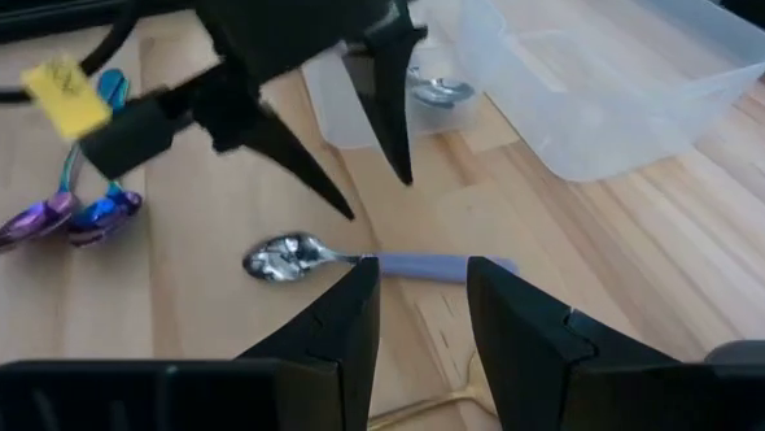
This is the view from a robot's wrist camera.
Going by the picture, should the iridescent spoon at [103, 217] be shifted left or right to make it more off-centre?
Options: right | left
left
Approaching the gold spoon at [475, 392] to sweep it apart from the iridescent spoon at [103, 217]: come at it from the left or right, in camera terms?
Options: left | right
left
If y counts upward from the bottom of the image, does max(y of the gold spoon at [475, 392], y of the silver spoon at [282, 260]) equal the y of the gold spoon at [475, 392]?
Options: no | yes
no
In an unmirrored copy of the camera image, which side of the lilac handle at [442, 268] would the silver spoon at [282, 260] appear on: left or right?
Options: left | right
left
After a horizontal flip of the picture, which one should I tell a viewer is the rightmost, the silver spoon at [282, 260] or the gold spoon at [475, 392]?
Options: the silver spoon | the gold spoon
the silver spoon
